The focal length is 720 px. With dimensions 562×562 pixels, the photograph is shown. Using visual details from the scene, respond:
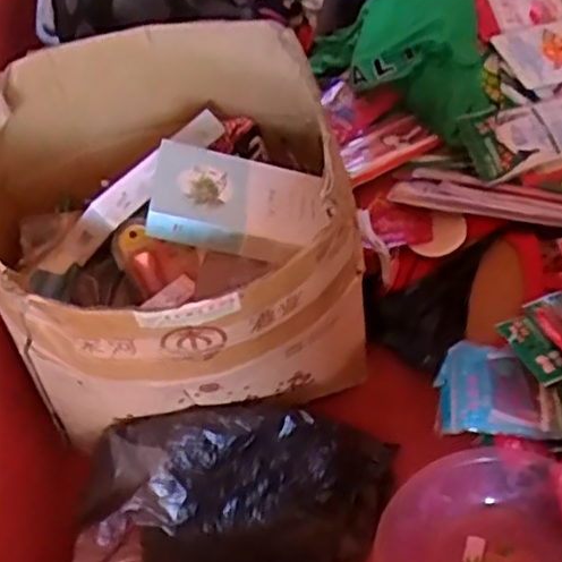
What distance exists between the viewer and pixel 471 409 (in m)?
0.758

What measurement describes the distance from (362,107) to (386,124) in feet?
0.175

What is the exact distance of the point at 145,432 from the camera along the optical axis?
764mm

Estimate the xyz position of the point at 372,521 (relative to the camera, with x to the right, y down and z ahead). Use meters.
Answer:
(0.104, 0.273, 0.793)

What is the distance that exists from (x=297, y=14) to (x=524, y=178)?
577 mm

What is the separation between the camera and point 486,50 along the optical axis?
1008 mm

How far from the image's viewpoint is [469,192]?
933 millimetres

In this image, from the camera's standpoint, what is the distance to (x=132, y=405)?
750 mm

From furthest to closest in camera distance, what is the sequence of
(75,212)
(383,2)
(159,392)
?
(383,2) > (75,212) > (159,392)

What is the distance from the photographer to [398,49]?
1045mm

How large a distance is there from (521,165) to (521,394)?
1.035ft

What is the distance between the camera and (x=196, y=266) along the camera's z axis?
76.7 cm

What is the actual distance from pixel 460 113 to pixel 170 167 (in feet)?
1.400

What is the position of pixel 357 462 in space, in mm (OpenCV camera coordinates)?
(86, 206, 796)

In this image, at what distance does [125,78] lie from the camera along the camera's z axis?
0.933 metres

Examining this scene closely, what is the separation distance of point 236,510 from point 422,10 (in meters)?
0.699

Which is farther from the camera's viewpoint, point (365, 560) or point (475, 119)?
point (475, 119)

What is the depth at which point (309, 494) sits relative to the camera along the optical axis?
813 millimetres

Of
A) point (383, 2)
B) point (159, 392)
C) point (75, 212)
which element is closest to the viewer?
point (159, 392)

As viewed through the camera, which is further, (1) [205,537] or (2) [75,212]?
(2) [75,212]

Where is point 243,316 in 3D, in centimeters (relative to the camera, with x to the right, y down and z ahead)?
(-3.3, 3.2, 63.9)

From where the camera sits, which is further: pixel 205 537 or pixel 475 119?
pixel 475 119

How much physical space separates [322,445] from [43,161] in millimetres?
484
